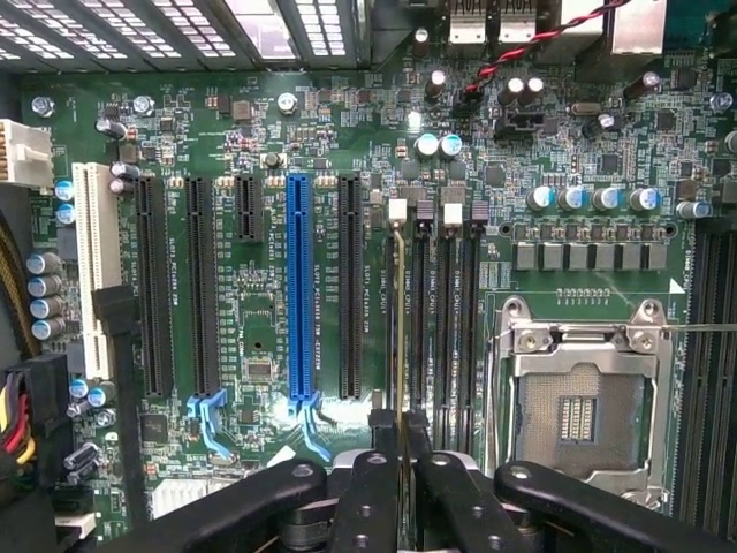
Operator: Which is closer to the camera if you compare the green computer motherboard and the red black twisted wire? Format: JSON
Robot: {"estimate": "red black twisted wire"}
